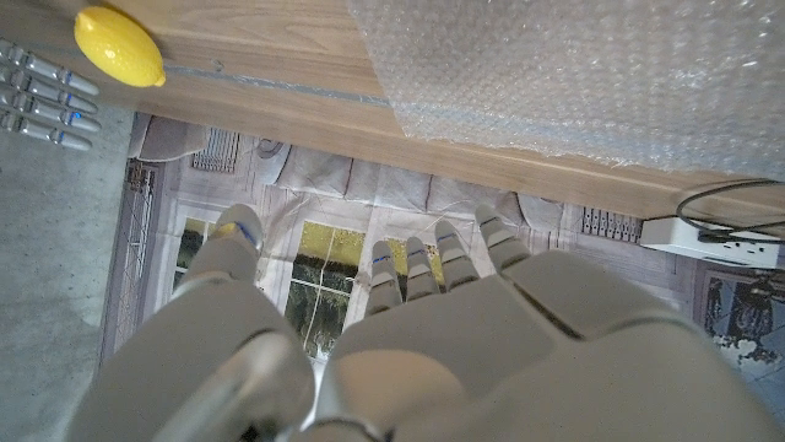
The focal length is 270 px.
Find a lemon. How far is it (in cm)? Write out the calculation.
Position in the image: (119, 46)
Endpoints: (103, 72), (139, 24)
Span in the image = sqrt((139 - 103)**2 + (72 - 24)**2) = 60 px
Physical span ~ 6.0 cm
Distance from the camera = focal length * physical span / span in the image = 270 * 6.0 / 60 = 27.0 cm
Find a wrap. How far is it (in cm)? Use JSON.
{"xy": [577, 74], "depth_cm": 20.1}
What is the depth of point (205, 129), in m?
0.704
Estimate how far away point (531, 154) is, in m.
0.356
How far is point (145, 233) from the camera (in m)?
0.716
